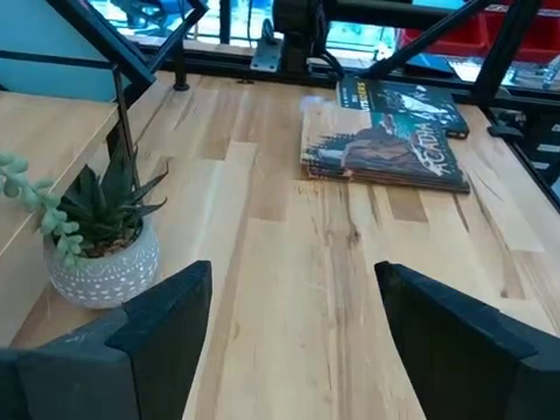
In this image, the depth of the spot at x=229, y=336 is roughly 0.34 m.
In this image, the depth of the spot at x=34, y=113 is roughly 0.28 m.
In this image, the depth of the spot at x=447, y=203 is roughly 0.51 m.
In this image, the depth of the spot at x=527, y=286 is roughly 0.41 m.
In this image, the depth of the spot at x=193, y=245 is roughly 0.41 m.
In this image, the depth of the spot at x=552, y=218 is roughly 0.51 m.
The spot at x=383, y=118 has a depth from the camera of 0.64 m.
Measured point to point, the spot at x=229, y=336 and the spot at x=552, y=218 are 0.45 m apart.
